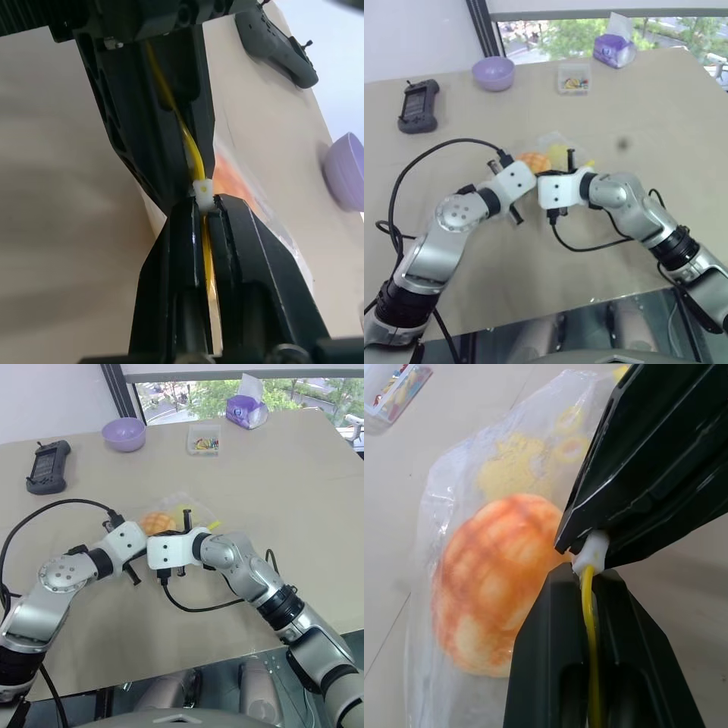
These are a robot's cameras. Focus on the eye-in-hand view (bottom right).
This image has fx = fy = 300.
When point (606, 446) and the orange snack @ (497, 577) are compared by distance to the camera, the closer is point (606, 446).
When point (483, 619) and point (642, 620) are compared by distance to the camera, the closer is point (642, 620).
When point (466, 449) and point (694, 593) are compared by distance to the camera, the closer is point (694, 593).
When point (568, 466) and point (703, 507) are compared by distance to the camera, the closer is point (703, 507).
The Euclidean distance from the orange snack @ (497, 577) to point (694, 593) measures 78 mm.
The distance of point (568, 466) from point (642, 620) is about 119 mm.
